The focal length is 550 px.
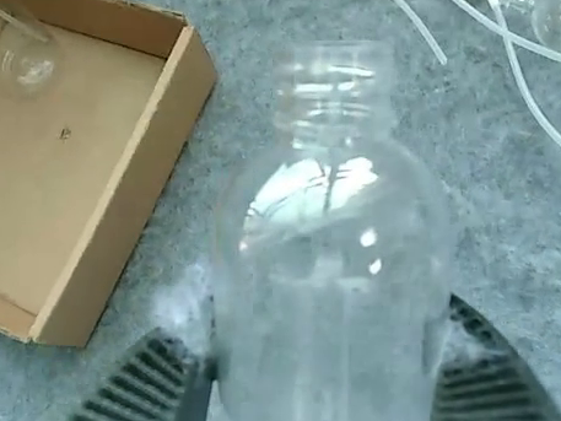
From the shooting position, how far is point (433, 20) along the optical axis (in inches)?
10.70

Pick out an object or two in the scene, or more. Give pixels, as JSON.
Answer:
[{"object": "clear bottle", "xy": [333, 239]}]

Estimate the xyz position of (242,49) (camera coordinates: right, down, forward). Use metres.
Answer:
(-0.020, -0.083, 0.289)

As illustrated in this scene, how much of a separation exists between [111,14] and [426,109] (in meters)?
0.159

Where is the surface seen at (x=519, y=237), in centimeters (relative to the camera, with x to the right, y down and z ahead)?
(9.9, 1.1, 23.5)

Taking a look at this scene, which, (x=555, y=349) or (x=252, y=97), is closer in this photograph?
(x=555, y=349)

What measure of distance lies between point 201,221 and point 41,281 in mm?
86

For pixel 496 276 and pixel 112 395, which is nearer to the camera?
pixel 112 395

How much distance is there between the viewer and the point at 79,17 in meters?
0.293

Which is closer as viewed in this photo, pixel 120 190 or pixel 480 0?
pixel 120 190

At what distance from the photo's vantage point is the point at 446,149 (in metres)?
0.252

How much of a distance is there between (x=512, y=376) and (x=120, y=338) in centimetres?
20.0

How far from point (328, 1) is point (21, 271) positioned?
207 millimetres

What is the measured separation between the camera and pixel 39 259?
0.896 ft

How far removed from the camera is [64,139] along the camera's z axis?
0.293 m

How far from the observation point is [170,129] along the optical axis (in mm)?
256

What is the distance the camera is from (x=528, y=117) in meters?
0.249

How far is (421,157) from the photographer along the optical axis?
9.96 inches
